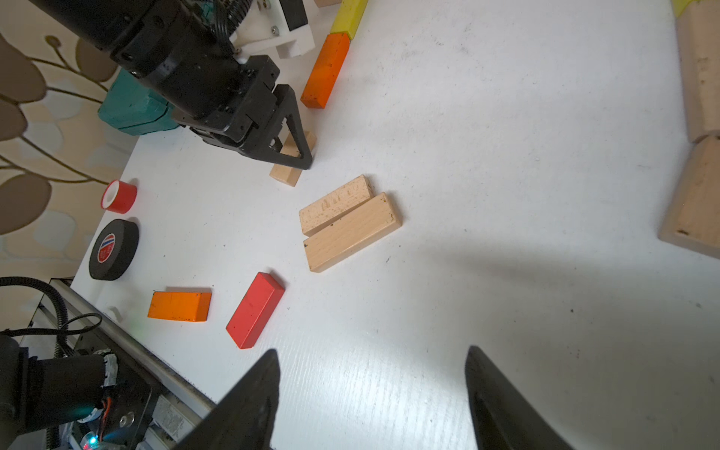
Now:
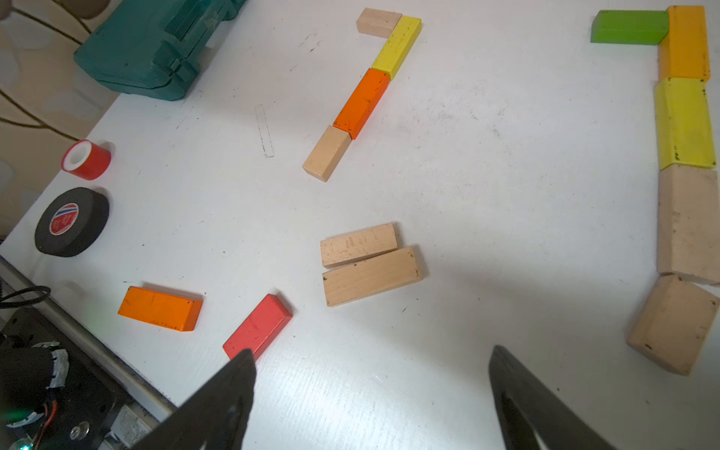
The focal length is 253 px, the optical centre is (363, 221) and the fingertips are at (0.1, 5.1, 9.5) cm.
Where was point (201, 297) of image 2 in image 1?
[209, 290]
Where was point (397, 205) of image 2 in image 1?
[370, 158]
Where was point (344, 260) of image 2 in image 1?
[321, 223]
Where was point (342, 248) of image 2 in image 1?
[319, 212]
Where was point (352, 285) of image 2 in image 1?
[331, 246]
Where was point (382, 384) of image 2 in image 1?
[374, 340]
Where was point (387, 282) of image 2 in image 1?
[364, 234]
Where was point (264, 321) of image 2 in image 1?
[258, 298]
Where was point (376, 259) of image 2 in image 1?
[351, 214]
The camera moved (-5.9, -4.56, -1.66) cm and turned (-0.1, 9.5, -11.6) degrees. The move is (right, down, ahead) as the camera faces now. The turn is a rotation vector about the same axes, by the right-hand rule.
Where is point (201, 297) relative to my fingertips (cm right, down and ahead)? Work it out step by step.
Match in image 1: (209, 290)
Lens distortion: small
With the camera's turn undone = (209, 290) rotated by (0.1, -9.5, 11.6) degrees = (132, 257)
Shift in x = 132 - 201 = -69 px
Pixels from centre = 132 - 363 = -231 px
Depth = (focal length * move right - pixels from centre * move ahead) / shift = (253 * (-5.9) - (-231) * (-1.66)) / (-69) = (-1492.7 - 383.46) / (-69) = -1876.16 / (-69) = 27.2 cm
Right of the camera ~ -17.6 cm
Down from the camera ~ 7.7 cm
Offset = (right, down, depth) - fingertips = (-17.6, 7.7, 27.2) - (0.1, 5.1, 9.5) = (-17.7, 2.6, 17.7) cm
Between the fingers? no
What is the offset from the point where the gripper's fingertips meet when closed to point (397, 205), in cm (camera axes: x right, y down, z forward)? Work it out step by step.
Match in image 1: (370, 158)
Lens distortion: small
With the camera's turn undone = (370, 158) rotated by (0.1, -9.5, 11.6) degrees = (341, 156)
Shift in x = 341 - 397 = -56 px
Pixels from centre = 341 - 363 = -22 px
Depth = (focal length * move right - pixels from centre * move ahead) / shift = (253 * (-5.9) - (-22) * (-1.66)) / (-56) = (-1492.7 - 36.52) / (-56) = -1529.22 / (-56) = 27.3 cm
Right of the camera = (x - centre x) * depth / focal length = (397 - 363) * 27.3 / 253 = 3.7 cm
Down from the camera = (y - centre y) * depth / focal length = (205 - 221) * 27.3 / 253 = -1.7 cm
Offset = (right, down, depth) - fingertips = (3.7, -1.7, 27.3) - (0.1, 5.1, 9.5) = (3.6, -6.8, 17.8) cm
Between the fingers? no
